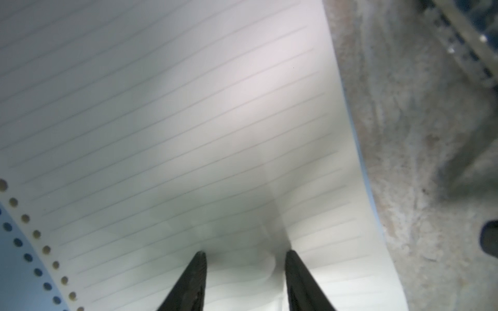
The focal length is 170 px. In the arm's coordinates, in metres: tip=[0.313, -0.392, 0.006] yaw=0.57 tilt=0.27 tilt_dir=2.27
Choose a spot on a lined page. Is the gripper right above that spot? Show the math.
Lined page: pixel (177, 140)
Going straight down, the gripper lands at: (246, 256)
Gap right in the picture ≈ -0.032 m
Gap up in the picture ≈ 0.060 m
Picture right, in the arm's axes = (cos(yaw), sin(yaw)) = (cos(0.57), sin(0.57)) = (0.842, 0.540)
Picture up, in the arm's axes = (-sin(yaw), cos(yaw)) = (-0.540, 0.842)
Move = gap right × picture right + gap up × picture up = -0.032 × (0.842, 0.540) + 0.060 × (-0.540, 0.842) = (-0.059, 0.033) m
New position = tip + move = (0.313, -0.392) + (-0.059, 0.033) = (0.254, -0.359) m
Distance to move = √((-0.059)² + 0.033²) = 0.068 m
Lined up (within 0.02 m)? 0.068 ≥ 0.02, so no
